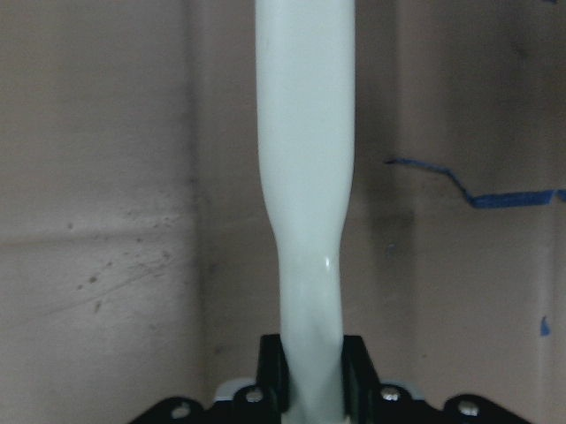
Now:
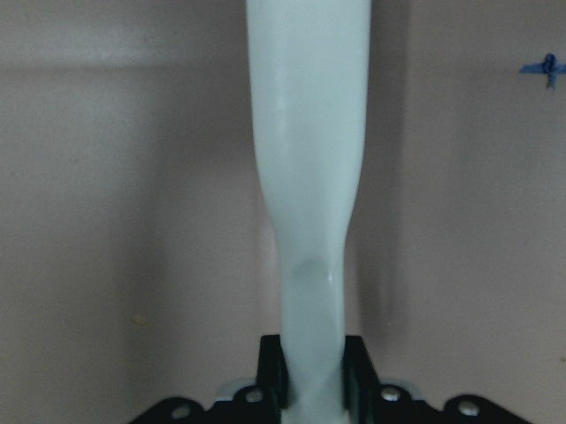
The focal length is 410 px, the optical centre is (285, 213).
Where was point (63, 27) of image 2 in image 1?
out of view
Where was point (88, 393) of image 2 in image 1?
out of view
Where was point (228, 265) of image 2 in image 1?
out of view
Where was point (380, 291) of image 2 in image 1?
out of view
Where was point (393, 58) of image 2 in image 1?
out of view
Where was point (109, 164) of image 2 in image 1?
out of view
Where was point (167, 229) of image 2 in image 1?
out of view
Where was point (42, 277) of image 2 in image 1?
out of view
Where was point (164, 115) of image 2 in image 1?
out of view
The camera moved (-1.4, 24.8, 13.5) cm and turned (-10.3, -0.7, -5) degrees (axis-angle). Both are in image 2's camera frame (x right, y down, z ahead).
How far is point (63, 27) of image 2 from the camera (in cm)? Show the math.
Same point in image 1: out of view, so can't triangulate
Estimated depth: about 20.7 cm
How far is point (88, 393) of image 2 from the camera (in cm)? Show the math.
Same point in image 1: out of view, so can't triangulate
Estimated depth: about 26.3 cm
